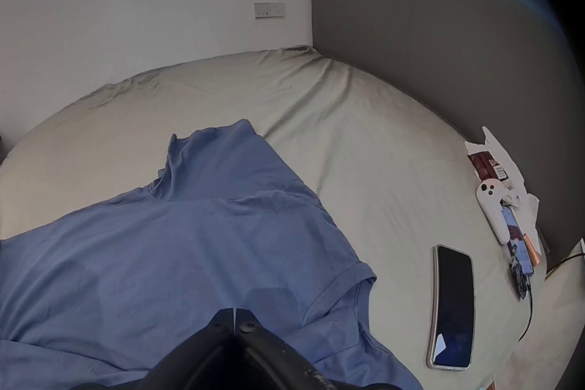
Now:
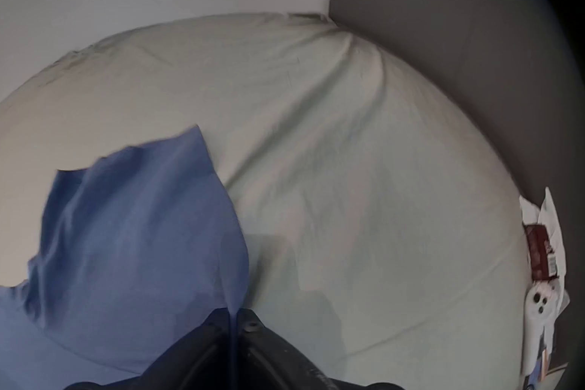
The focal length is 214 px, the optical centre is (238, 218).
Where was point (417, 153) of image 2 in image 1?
[362, 123]
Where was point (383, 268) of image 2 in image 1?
[340, 162]
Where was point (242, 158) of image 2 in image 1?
[268, 130]
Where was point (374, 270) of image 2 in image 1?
[336, 162]
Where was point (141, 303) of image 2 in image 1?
[232, 178]
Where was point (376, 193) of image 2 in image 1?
[334, 138]
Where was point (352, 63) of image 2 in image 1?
[326, 82]
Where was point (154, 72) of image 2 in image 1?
[201, 97]
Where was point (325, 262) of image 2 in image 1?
[311, 159]
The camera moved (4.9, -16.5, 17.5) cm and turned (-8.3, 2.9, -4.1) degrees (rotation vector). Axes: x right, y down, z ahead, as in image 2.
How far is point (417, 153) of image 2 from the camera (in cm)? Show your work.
Match in image 1: (362, 123)
Lens distortion: too large to triangulate
Depth ≈ 19.7 cm
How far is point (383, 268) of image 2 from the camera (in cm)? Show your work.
Match in image 1: (340, 162)
Lens distortion: too large to triangulate
Depth ≈ 13.8 cm
